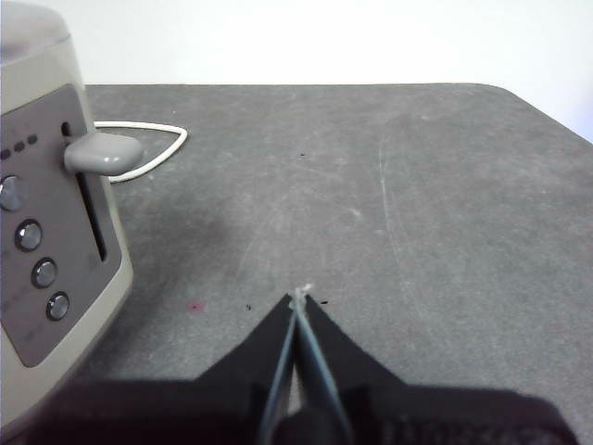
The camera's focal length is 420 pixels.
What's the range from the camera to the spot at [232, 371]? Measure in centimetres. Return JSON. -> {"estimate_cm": 8.2}
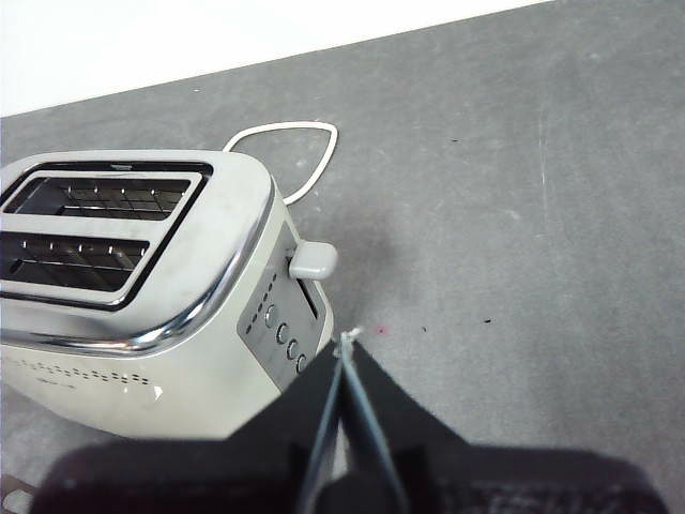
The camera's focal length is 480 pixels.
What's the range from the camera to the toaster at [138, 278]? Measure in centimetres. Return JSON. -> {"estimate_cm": 26.1}
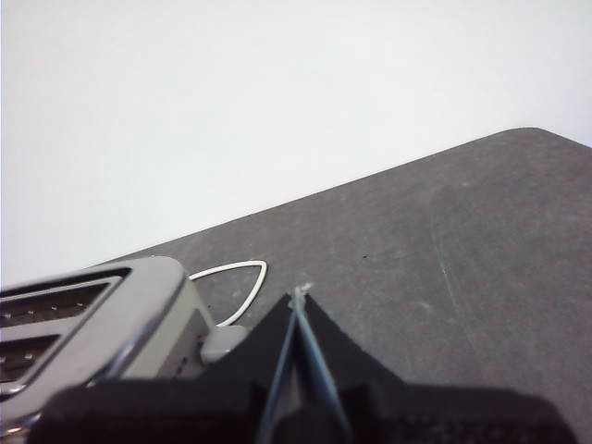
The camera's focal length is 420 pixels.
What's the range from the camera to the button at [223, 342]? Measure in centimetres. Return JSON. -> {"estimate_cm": 27.7}
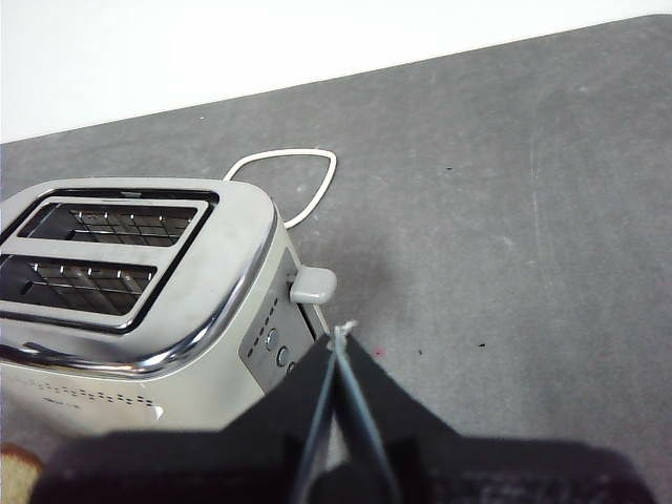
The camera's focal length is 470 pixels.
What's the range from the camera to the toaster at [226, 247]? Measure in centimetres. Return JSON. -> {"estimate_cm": 28.4}
